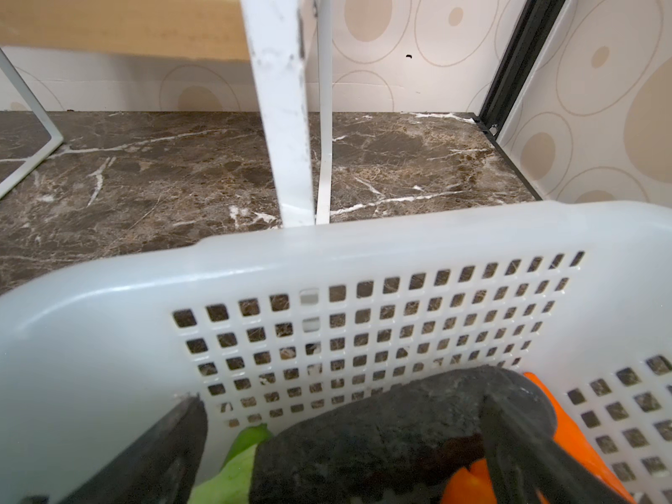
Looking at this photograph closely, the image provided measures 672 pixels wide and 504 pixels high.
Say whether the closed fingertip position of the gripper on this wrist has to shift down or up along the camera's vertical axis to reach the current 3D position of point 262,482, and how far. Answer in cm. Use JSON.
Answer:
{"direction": "down", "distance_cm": 2.8}

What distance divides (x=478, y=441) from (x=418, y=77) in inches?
16.42

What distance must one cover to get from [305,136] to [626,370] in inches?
7.29

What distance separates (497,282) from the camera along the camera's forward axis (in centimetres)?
11.4

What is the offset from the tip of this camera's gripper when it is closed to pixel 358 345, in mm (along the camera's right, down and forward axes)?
(9, -12, 27)

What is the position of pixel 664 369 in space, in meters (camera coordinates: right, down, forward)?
(0.151, 0.050, 0.125)

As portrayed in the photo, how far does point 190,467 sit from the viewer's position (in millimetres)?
88

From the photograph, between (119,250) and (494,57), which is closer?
(119,250)

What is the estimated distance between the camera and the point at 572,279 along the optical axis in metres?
0.121

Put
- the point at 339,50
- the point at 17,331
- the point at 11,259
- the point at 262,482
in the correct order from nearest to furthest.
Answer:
the point at 17,331 → the point at 262,482 → the point at 11,259 → the point at 339,50

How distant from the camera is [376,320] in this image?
0.114 meters

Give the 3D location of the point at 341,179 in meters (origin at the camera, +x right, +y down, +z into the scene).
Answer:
(0.006, -0.071, 0.291)

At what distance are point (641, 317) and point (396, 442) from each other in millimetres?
124

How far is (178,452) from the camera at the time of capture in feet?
0.268

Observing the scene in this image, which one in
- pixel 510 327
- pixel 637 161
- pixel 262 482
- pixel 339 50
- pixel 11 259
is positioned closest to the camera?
pixel 262 482

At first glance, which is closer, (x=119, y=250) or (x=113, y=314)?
(x=113, y=314)

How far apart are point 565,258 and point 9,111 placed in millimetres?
545

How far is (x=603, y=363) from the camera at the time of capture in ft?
0.467

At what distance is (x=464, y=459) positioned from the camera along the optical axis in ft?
0.371

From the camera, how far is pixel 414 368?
142 millimetres

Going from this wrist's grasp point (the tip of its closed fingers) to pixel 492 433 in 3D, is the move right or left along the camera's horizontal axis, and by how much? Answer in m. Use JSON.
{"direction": "right", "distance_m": 0.046}

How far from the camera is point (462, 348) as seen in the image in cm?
13.8

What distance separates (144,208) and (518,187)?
0.368 m

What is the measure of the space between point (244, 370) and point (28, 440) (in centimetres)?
5.7

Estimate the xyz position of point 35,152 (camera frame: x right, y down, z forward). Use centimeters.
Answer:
(-30.5, -9.5, 29.2)

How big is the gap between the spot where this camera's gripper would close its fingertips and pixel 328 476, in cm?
3.1

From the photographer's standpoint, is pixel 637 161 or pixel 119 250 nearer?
pixel 119 250
